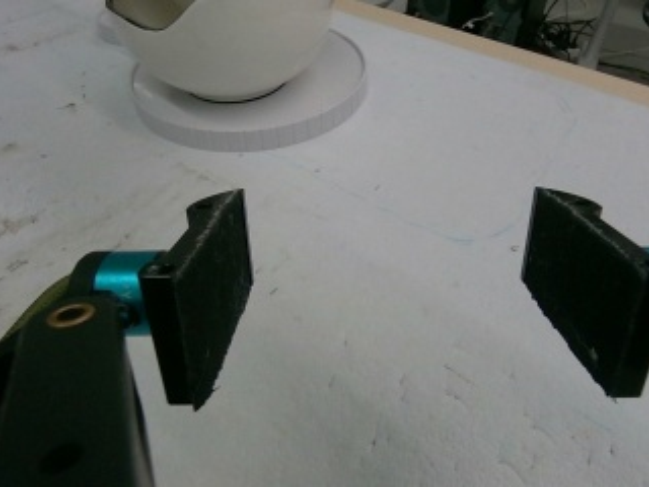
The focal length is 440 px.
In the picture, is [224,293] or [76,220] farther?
[76,220]

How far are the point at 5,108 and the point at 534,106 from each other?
0.369 m

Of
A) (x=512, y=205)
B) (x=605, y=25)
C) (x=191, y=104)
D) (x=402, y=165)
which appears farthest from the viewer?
(x=605, y=25)

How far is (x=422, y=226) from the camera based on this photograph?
23.0 centimetres

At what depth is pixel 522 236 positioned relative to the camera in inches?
8.76

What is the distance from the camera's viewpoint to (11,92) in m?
0.333

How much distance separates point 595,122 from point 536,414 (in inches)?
8.63

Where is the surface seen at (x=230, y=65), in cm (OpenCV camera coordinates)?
(-5.2, -9.9, 24.9)

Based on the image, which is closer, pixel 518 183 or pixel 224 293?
pixel 224 293

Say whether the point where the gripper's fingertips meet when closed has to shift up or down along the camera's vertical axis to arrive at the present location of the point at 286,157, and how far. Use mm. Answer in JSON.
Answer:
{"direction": "up", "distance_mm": 59}

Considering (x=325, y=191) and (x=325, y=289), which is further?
(x=325, y=191)

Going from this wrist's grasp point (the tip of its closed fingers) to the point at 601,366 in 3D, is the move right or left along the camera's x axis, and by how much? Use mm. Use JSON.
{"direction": "right", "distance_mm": 37}

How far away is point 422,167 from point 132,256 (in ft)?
0.670

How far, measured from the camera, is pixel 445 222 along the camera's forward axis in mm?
231

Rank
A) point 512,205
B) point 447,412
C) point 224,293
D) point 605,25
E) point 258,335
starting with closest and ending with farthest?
point 224,293 → point 447,412 → point 258,335 → point 512,205 → point 605,25

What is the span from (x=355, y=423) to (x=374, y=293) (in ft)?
0.196

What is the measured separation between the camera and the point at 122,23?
0.244 meters

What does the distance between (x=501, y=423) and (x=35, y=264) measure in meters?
0.223

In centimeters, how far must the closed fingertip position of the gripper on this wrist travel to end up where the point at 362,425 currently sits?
8.0

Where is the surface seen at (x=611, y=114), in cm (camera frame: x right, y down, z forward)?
(19.9, -9.0, 29.2)

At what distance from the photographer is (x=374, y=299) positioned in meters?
0.201

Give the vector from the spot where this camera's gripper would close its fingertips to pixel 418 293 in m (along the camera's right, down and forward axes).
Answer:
(0.028, 0.017, 0.090)

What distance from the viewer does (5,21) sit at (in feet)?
1.372

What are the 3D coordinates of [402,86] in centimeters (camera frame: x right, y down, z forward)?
(5.9, -11.7, 32.5)

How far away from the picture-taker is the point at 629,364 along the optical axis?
7.5cm

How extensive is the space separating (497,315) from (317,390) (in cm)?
8.6

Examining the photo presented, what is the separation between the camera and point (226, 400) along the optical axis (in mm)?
172
